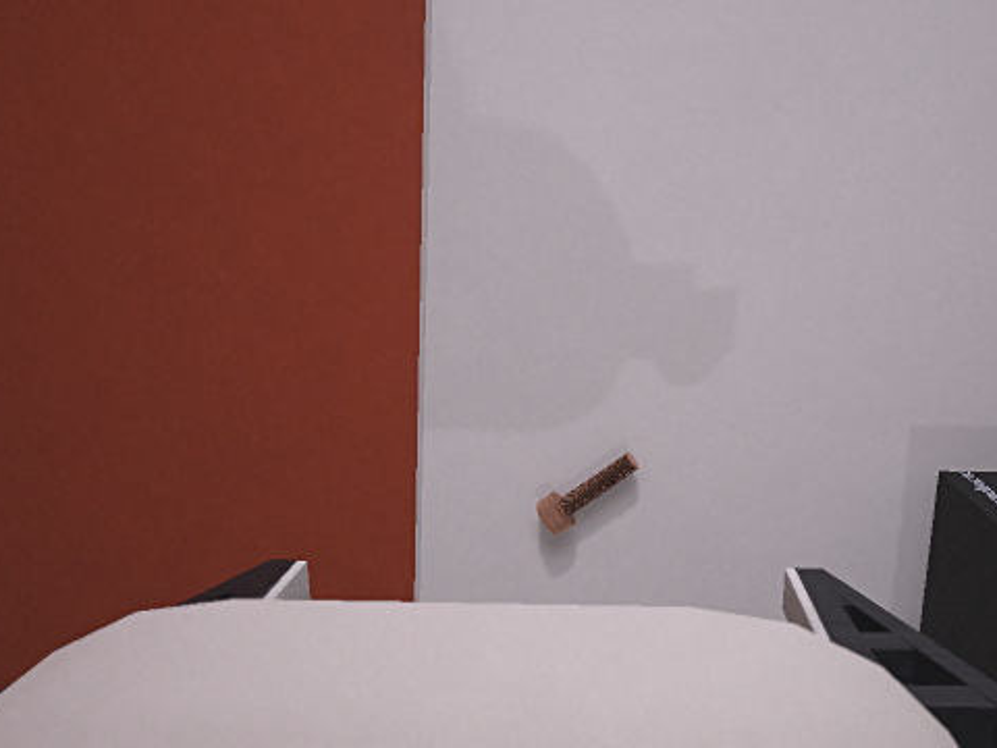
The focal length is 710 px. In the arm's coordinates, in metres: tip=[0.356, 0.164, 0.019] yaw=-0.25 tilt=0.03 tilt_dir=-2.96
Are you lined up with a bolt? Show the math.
Bolt: at (582, 495)
Where the gripper would land: (580, 438)
Error right in the picture ≈ 0.001 m
Error up in the picture ≈ -0.012 m
Picture right, in the arm's axes = (cos(yaw), sin(yaw)) = (cos(-0.25), sin(-0.25)) = (0.969, -0.247)
Picture up, in the arm's axes = (-sin(yaw), cos(yaw)) = (0.247, 0.969)
Move = error right · picture right + error up · picture up = 0.001 · (0.969, -0.247) + (-0.012) · (0.247, 0.969) = (-0.002, -0.012) m
New position = tip + move = (0.356, 0.164) + (-0.002, -0.012) = (0.354, 0.152) m
Distance to move = √((-0.002)² + (-0.012)²) = 0.012 m
Lined up (within 0.02 m)? 0.012 < 0.02, so yes
